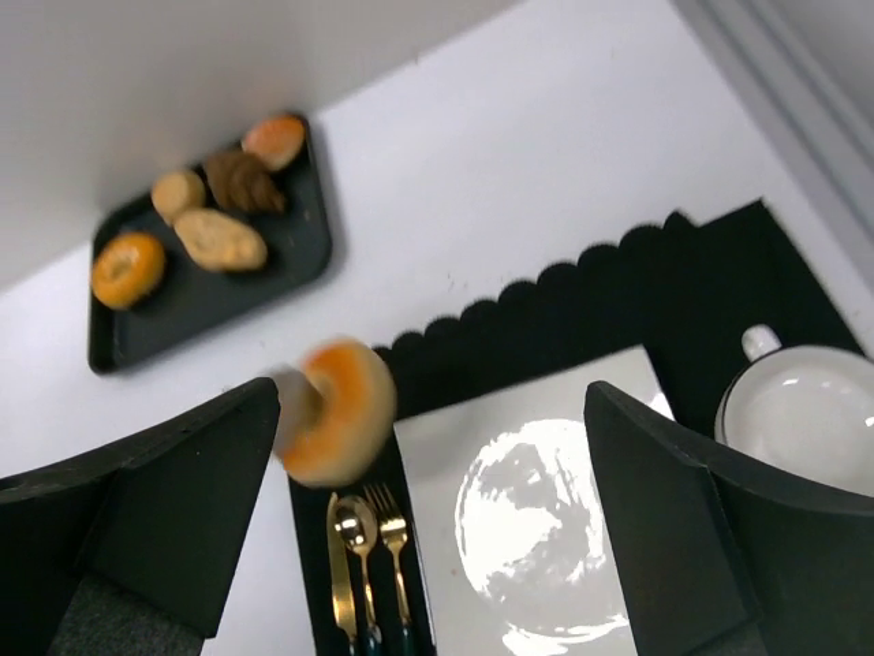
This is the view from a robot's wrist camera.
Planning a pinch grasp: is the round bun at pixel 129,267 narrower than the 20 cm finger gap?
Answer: yes
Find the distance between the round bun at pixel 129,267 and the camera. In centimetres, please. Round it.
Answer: roughly 64 cm
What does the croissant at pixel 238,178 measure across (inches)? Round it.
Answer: roughly 3 in
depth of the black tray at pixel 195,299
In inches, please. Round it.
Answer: roughly 25 in
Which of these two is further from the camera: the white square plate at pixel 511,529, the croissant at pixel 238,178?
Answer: the croissant
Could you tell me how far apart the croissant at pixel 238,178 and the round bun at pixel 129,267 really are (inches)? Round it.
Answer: roughly 7 in
